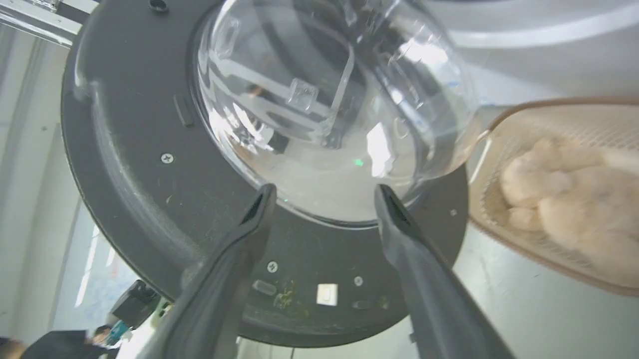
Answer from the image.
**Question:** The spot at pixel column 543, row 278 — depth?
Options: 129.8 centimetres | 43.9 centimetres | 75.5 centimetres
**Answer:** 43.9 centimetres

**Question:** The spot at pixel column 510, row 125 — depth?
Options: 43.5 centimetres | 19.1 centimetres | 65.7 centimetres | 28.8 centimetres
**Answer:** 43.5 centimetres

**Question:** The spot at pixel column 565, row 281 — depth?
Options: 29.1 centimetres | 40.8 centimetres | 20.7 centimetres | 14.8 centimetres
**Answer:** 40.8 centimetres

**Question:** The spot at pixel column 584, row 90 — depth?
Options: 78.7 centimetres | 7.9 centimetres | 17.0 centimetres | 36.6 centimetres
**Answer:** 36.6 centimetres

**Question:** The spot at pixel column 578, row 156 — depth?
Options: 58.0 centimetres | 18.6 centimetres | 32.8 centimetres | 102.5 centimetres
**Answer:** 32.8 centimetres

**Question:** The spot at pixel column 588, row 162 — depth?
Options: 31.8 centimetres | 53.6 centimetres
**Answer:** 31.8 centimetres

